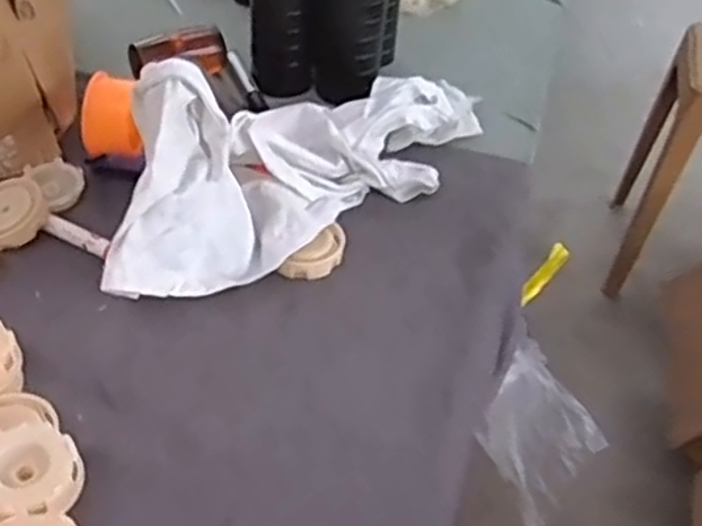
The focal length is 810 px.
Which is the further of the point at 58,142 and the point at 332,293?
the point at 58,142

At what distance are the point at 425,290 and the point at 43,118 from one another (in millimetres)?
386

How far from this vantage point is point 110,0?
1013 mm

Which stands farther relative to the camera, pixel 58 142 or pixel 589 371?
pixel 589 371

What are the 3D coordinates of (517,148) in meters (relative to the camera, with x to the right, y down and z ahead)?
(0.165, -0.114, 0.833)

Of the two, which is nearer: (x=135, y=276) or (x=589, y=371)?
(x=135, y=276)

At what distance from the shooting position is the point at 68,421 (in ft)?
1.82

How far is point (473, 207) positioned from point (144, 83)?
315 millimetres

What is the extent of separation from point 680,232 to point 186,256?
1.56 metres

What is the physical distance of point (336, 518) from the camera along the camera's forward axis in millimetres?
510

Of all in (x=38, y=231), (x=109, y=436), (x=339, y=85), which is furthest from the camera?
(x=339, y=85)

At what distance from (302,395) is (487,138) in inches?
15.16

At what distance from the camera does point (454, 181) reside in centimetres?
78.0

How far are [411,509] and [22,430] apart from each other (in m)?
0.25

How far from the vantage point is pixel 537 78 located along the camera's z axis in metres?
1.06

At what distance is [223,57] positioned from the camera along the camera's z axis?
0.89 metres

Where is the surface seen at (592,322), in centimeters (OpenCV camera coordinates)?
(45.0, 11.2, 156.7)

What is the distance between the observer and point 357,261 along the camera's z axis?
68.3cm

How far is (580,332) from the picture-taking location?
5.164 ft

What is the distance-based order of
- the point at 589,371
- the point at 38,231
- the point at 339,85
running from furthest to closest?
the point at 589,371, the point at 339,85, the point at 38,231

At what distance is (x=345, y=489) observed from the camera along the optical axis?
20.65 inches

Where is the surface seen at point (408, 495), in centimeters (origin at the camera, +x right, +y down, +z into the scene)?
(3.6, 15.1, 52.8)

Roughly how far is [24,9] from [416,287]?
40.4cm
